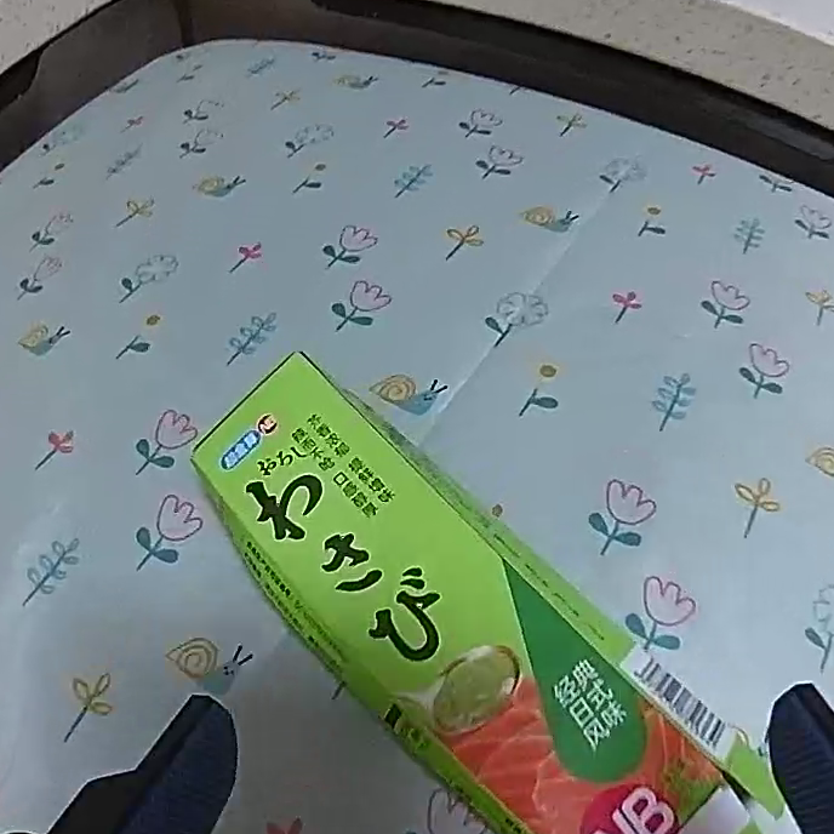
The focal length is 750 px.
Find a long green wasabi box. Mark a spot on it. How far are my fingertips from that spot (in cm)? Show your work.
Where the fingertips would meet: pixel (495, 682), depth ≈ 13.1 cm
Long green wasabi box: pixel (478, 655), depth ≈ 15.8 cm
Ahead = object depth - fingertip depth = 15.8 - 13.1 = 2.7 cm
Right of the fingertips ≈ -0.4 cm
Down from the fingertips ≈ 0.1 cm
Straight-line distance = sqrt(ahead^2 + right^2 + down^2) = sqrt(2.7^2 + (-0.4)^2 + 0.1^2) = 2.7 cm
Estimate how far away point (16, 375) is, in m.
0.217
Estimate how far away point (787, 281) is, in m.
0.261
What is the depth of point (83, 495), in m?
0.197
